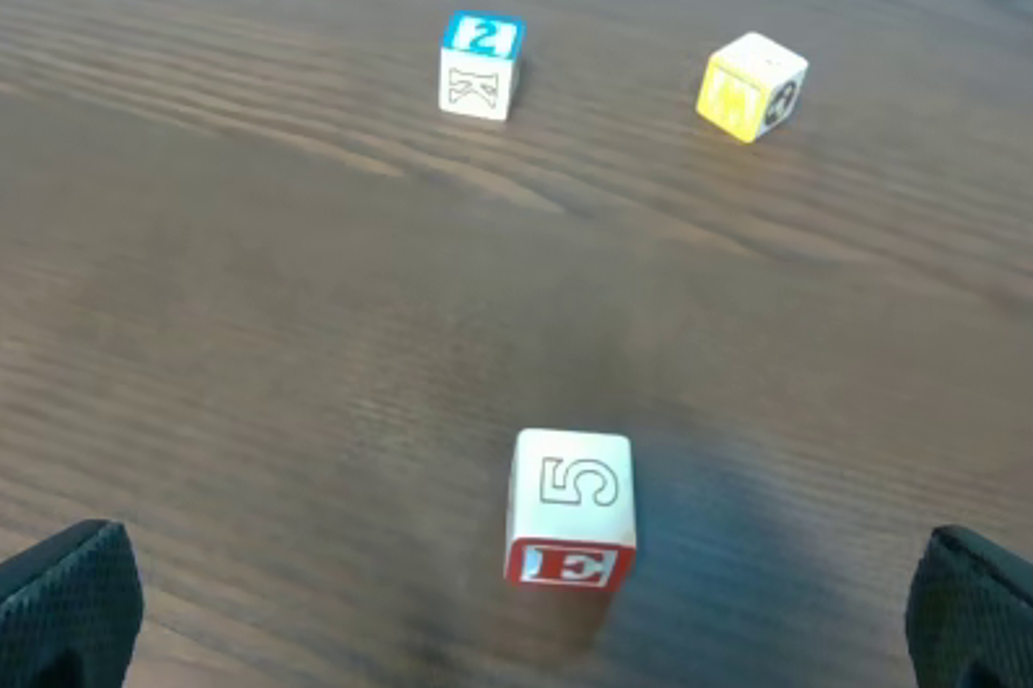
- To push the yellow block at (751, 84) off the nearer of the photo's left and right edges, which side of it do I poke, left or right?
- left
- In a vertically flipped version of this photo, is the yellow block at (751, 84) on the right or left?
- right
